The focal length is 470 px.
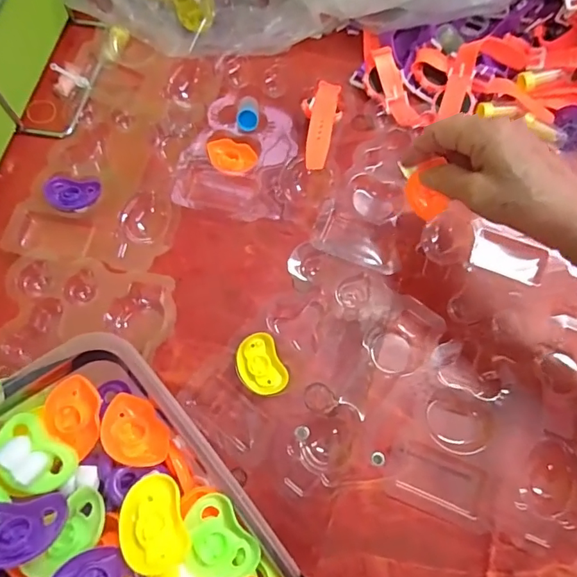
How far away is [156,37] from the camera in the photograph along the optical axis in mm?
482

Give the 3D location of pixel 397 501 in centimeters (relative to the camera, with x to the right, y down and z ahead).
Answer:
(7.8, 15.2, 33.6)

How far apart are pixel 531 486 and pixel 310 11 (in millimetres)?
466

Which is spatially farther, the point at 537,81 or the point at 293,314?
the point at 537,81

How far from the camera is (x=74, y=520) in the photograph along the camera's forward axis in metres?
0.238

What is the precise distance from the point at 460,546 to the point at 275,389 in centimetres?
16.7

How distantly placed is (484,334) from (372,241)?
118 millimetres

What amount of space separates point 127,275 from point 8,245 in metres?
0.101

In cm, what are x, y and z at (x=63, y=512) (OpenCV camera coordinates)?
(-11.4, 11.4, 24.0)

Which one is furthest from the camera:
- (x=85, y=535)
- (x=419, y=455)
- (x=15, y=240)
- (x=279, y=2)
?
(x=279, y=2)

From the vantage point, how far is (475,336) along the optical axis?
376mm

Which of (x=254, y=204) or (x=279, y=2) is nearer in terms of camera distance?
(x=254, y=204)

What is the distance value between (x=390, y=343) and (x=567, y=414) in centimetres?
13.8

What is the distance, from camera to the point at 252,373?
0.358m

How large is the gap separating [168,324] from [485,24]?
431 millimetres

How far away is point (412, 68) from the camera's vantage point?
46.9 centimetres

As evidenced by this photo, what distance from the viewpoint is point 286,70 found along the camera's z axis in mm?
482

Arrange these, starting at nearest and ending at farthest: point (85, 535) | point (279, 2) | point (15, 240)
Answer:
1. point (85, 535)
2. point (15, 240)
3. point (279, 2)

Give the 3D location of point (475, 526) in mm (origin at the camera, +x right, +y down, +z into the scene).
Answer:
(131, 167, 332)

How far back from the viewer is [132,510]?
239 mm

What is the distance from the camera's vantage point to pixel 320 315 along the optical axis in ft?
1.259

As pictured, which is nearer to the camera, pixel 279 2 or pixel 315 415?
pixel 315 415

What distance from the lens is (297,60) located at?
0.489 m
